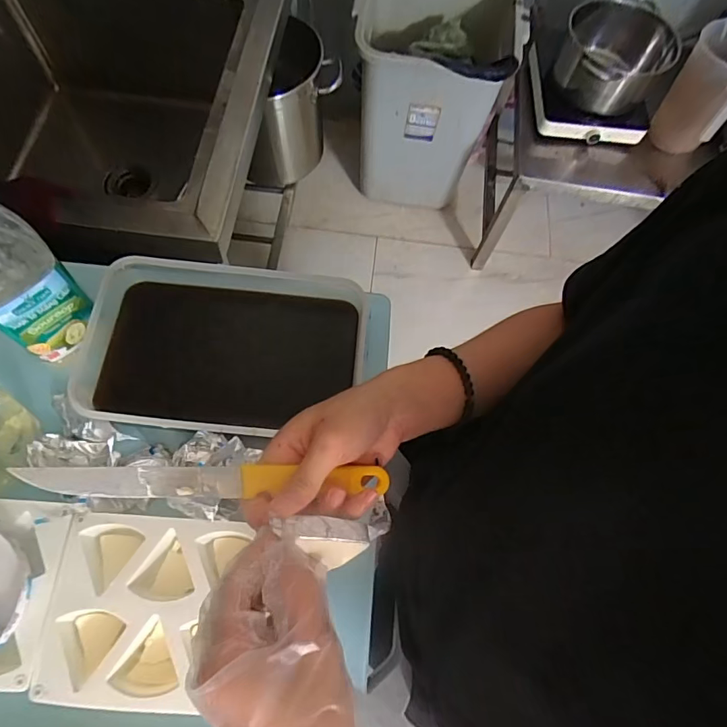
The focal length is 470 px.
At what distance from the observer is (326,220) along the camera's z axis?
1543 millimetres

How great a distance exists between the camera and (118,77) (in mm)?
1051

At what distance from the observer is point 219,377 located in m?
0.500

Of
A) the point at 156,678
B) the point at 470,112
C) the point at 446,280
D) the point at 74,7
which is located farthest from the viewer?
the point at 446,280

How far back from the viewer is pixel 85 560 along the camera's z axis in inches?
15.08

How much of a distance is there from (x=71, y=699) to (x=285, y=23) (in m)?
1.353

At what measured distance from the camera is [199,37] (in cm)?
97.8

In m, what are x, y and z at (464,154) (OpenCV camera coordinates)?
(0.300, -0.630, 1.456)

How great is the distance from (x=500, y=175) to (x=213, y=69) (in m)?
0.946

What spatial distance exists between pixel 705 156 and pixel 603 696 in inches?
56.27

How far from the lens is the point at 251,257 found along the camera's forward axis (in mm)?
1287

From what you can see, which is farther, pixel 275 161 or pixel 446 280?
pixel 446 280

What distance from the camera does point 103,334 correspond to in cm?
46.4

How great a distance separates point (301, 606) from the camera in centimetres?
21.5

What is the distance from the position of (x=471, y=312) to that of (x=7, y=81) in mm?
1305

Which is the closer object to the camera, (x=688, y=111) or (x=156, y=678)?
(x=156, y=678)

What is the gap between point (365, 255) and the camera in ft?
4.971

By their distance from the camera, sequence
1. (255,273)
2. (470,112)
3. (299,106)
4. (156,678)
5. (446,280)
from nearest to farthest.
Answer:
1. (156,678)
2. (255,273)
3. (299,106)
4. (470,112)
5. (446,280)

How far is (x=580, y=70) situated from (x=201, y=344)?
1282 millimetres

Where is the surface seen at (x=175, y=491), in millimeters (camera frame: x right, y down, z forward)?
(-106, 72, 256)

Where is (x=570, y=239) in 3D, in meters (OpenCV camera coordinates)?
(0.711, -0.427, 1.673)

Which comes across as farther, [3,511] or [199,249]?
[199,249]

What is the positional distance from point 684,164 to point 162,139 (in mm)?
1332
